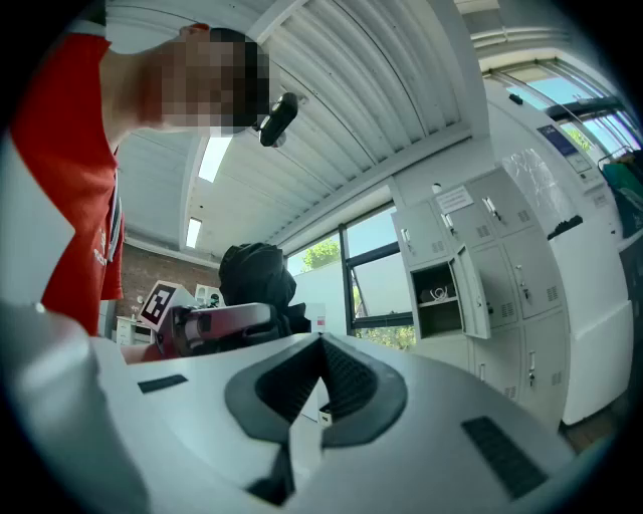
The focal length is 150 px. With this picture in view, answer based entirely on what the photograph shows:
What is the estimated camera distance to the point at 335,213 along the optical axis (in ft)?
7.21

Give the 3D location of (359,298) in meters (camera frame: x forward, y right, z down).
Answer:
(2.016, 0.502, 0.580)

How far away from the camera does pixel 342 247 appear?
2242 millimetres

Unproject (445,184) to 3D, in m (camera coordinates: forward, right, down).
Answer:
(1.239, 1.284, -0.760)

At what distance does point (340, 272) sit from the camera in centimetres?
226.3

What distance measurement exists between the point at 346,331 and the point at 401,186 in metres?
1.97

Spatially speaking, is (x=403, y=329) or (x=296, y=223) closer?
(x=403, y=329)

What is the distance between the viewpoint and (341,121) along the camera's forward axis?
1327 millimetres

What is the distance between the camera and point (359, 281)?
6.801ft

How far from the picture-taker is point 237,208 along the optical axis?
2351 mm

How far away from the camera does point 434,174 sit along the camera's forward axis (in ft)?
4.37

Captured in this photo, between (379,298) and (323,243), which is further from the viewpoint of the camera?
(323,243)

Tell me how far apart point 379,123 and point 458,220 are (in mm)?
1434

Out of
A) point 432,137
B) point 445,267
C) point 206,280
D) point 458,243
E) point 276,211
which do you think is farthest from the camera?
point 206,280

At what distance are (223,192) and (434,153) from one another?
2955 mm

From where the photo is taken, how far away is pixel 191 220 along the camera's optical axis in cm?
192.7

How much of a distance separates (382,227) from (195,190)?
9.474ft

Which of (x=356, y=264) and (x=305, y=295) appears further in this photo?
(x=305, y=295)

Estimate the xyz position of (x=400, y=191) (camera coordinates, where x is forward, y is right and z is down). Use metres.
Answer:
(1.591, 0.914, -0.773)

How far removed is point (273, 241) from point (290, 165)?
1.75m

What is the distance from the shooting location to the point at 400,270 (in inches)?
67.88

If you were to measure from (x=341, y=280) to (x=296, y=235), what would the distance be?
1.18 m

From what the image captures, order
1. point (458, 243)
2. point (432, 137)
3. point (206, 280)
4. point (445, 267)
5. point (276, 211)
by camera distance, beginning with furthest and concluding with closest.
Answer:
point (206, 280), point (276, 211), point (432, 137), point (445, 267), point (458, 243)
